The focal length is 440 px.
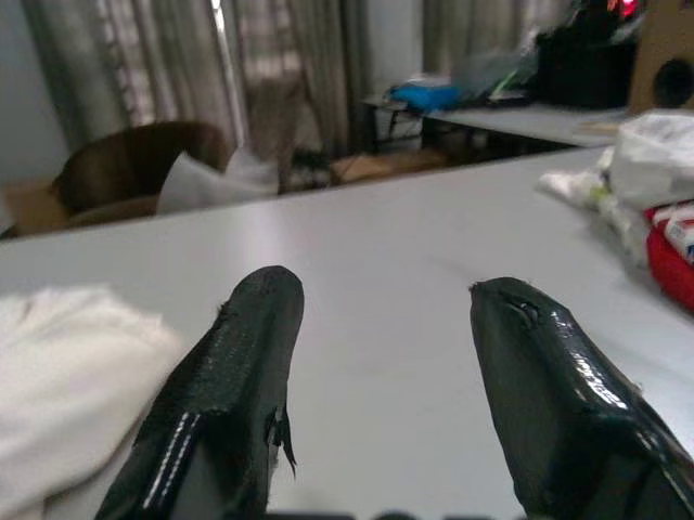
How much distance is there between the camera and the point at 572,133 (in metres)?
0.910

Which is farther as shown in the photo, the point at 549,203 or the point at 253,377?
the point at 549,203

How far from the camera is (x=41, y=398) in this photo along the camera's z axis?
0.787 ft

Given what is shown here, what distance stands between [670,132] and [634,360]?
0.275 meters

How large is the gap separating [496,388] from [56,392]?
0.254 metres

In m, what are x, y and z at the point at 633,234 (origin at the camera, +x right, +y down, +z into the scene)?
(0.282, -0.028, 0.429)

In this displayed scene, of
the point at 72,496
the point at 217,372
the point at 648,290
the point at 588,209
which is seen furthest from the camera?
the point at 588,209

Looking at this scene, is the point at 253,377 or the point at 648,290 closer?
the point at 253,377

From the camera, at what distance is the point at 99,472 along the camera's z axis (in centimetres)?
25.5

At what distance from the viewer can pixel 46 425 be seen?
232 millimetres

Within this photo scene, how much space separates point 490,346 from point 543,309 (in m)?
0.017

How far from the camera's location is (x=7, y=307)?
31.2 cm

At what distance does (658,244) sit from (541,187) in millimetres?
275

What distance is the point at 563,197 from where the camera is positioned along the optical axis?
1.949 feet

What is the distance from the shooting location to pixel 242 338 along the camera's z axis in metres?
0.068

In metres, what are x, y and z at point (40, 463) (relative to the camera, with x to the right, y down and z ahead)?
(-0.160, 0.104, 0.227)

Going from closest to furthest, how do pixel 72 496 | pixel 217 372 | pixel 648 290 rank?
1. pixel 217 372
2. pixel 72 496
3. pixel 648 290

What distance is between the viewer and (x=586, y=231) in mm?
485

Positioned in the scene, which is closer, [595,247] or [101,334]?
[101,334]

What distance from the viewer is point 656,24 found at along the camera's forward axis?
0.994m

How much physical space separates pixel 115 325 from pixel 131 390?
45 millimetres

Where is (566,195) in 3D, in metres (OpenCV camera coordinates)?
(0.297, -0.092, 0.595)

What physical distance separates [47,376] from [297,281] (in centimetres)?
23.1
